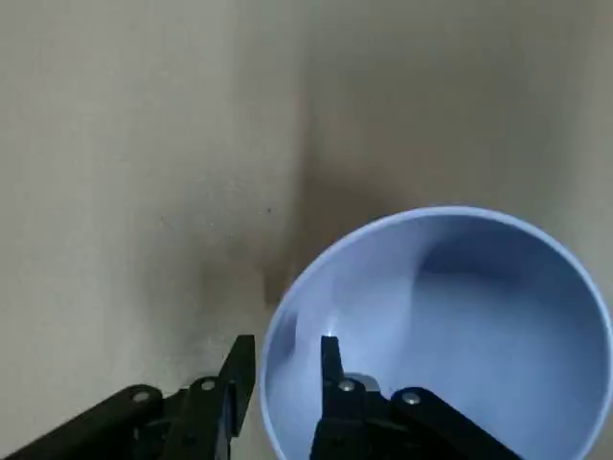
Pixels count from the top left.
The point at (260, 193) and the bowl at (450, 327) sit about 109 millimeters from each other.
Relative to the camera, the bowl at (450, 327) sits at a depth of 169 millimeters.
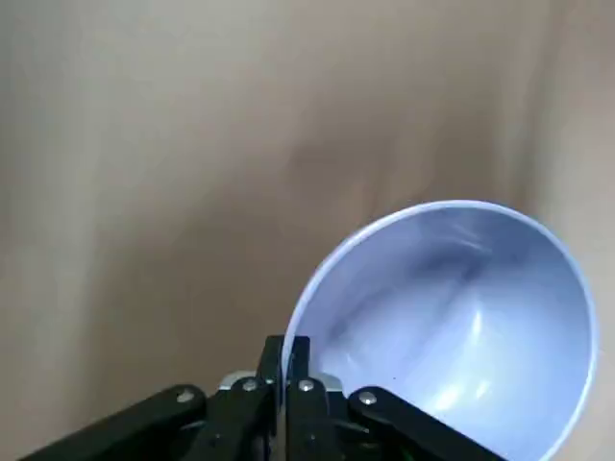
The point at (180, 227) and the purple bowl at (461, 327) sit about 144 millimeters from each other.
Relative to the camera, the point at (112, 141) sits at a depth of 175 millimeters.
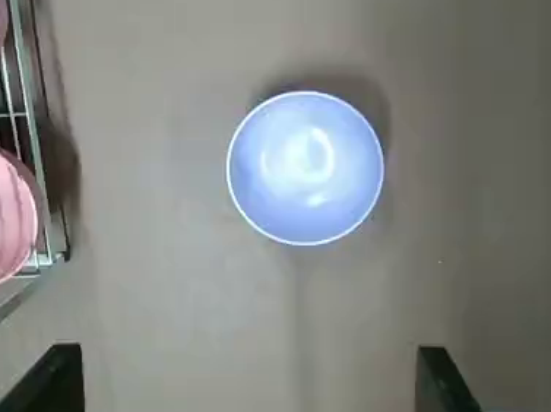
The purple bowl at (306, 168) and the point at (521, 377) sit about 308 millimeters from each other.
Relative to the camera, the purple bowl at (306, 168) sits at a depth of 527 millimeters.
